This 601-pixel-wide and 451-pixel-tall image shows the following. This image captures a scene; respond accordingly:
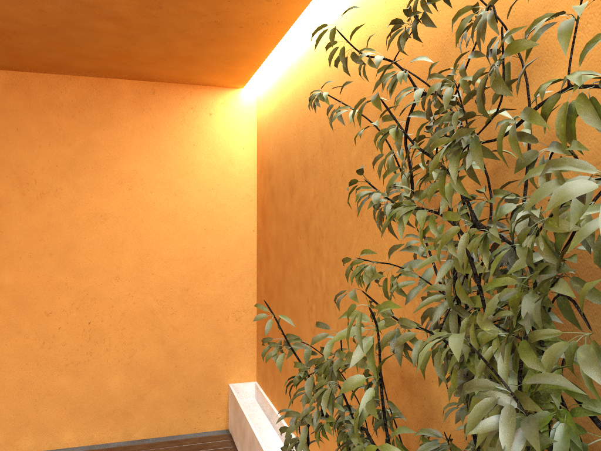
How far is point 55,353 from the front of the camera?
164 inches

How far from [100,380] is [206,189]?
5.92 ft

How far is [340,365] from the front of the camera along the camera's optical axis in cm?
145

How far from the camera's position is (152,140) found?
14.3ft

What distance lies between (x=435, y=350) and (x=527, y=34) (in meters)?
0.74

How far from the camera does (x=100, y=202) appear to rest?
167 inches

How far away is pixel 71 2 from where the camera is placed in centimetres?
276

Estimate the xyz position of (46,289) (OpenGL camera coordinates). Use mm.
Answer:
(-2026, -512, -4144)

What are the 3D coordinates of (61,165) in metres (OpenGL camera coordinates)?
(-1.91, 0.48, -4.16)

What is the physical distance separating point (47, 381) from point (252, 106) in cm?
283

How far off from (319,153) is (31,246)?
2.56 metres

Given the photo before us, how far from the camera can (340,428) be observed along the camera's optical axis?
153 cm

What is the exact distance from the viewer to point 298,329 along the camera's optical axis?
3.41 metres

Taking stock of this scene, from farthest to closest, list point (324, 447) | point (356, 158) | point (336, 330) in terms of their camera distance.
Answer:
point (324, 447) → point (336, 330) → point (356, 158)

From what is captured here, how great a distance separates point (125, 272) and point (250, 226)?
1.12m

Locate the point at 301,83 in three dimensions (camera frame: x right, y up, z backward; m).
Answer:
(0.01, 0.91, -3.32)

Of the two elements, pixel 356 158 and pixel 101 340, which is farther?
pixel 101 340

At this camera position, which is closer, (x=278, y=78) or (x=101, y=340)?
(x=278, y=78)

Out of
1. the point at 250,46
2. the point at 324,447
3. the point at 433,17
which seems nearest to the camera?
the point at 433,17

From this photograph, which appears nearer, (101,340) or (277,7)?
(277,7)

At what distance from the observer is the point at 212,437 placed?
4.39 metres

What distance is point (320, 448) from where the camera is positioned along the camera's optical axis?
9.80 feet

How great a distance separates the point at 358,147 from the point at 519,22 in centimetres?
111
